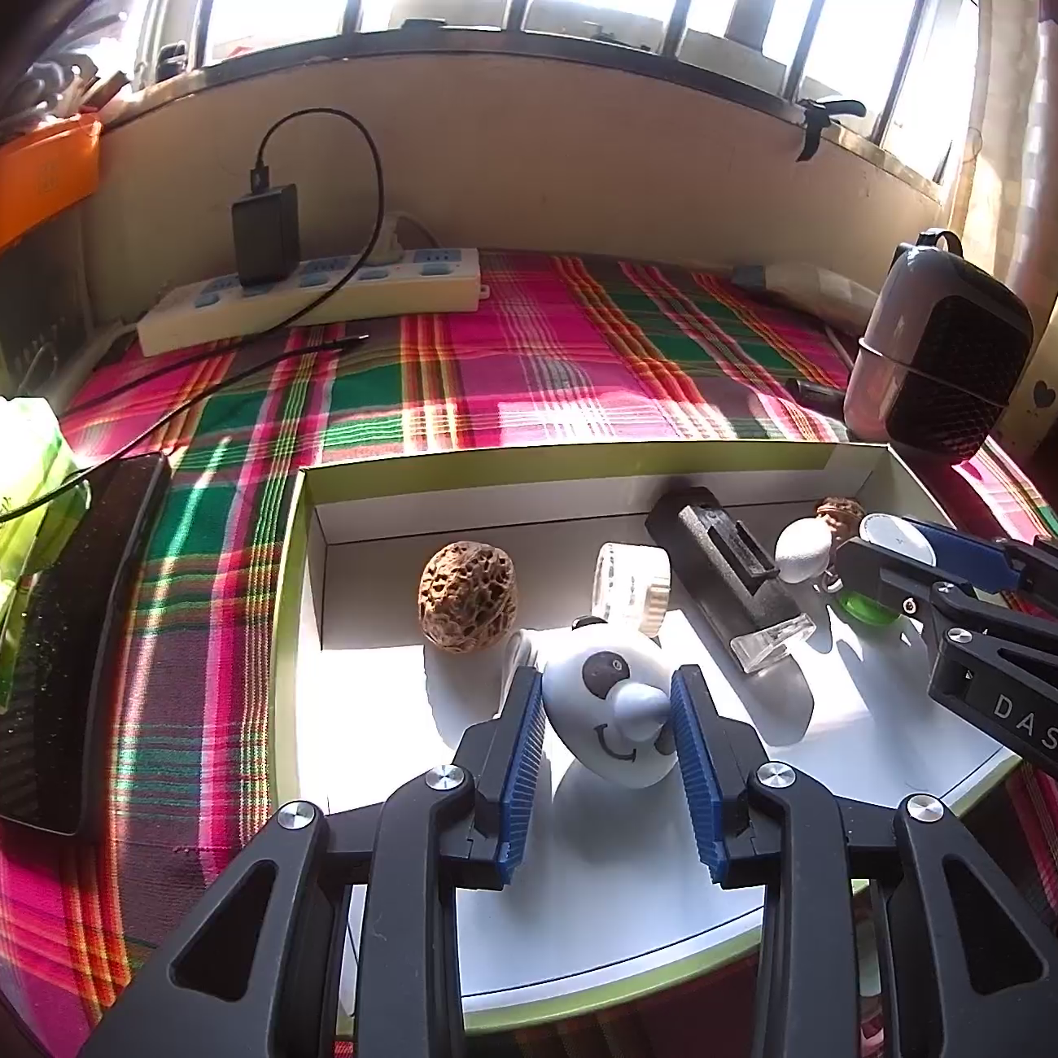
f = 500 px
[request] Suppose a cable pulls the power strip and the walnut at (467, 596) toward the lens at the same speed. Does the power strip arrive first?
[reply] no
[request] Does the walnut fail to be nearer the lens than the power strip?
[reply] no
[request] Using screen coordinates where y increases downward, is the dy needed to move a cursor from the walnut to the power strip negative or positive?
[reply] negative
